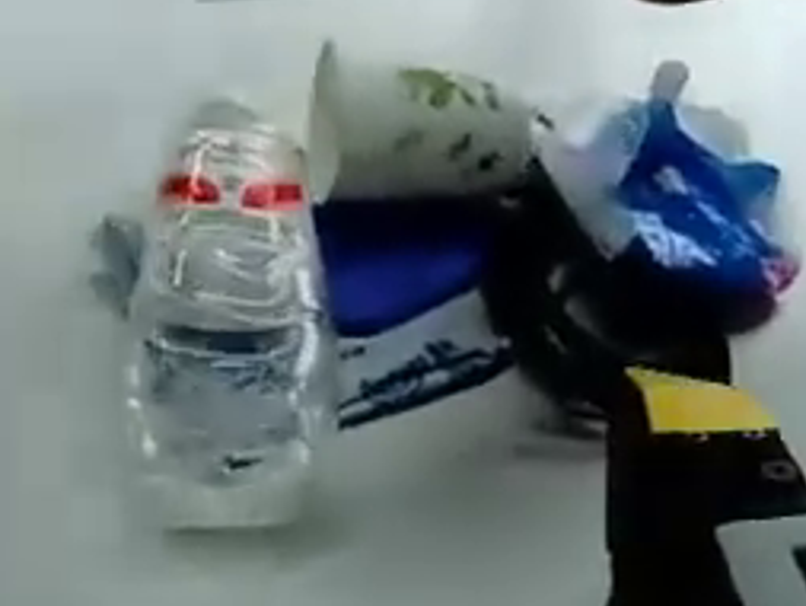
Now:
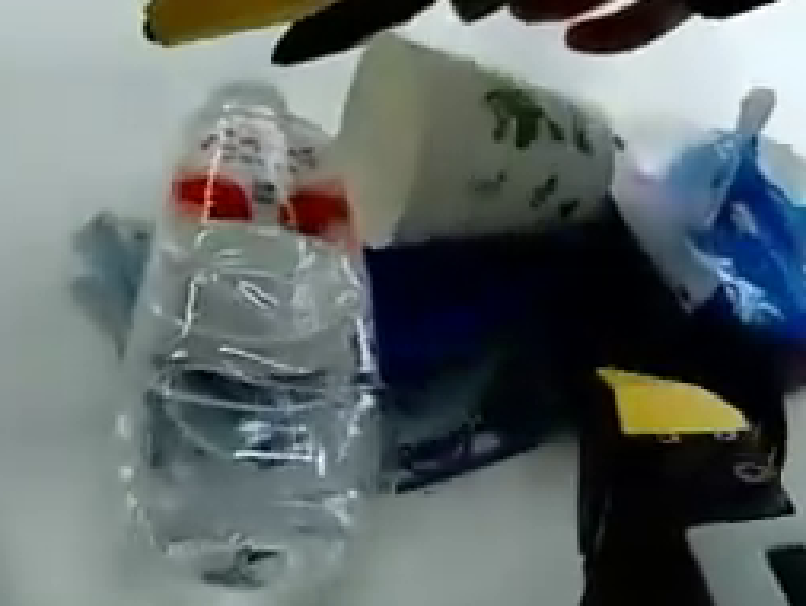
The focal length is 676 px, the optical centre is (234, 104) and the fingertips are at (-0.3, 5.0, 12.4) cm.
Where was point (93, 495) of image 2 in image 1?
[107, 440]
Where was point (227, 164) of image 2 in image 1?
[206, 164]
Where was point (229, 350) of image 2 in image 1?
[212, 307]
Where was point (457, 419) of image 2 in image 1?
[411, 357]
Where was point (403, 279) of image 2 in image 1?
[347, 231]
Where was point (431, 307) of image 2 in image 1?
[378, 257]
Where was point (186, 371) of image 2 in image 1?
[171, 320]
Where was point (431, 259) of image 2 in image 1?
[374, 214]
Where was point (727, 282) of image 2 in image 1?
[648, 232]
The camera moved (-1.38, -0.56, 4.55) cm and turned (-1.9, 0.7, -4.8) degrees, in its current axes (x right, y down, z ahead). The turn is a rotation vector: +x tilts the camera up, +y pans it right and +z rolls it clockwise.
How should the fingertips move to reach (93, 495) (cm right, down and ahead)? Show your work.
Match in image 1: (107, 440)
Lens distortion: too large to triangulate
Depth ≈ 14.5 cm
Right of the camera ≈ -3.5 cm
Down from the camera ≈ 9.7 cm
From the fingertips = (right, down, depth) − fingertips = (-3.5, 9.7, 14.5) − (-0.3, 5.0, 12.4) = (-3.2, 4.7, 2.1) cm
Between the fingers? no
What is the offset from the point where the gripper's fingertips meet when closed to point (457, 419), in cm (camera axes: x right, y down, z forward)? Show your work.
Match in image 1: (411, 357)
Lens distortion: too large to triangulate
Depth ≈ 16.9 cm
Right of the camera ≈ 6.3 cm
Down from the camera ≈ 8.9 cm
From the fingertips = (right, down, depth) − fingertips = (6.3, 8.9, 16.9) − (-0.3, 5.0, 12.4) = (6.6, 3.9, 4.5) cm
Between the fingers? no
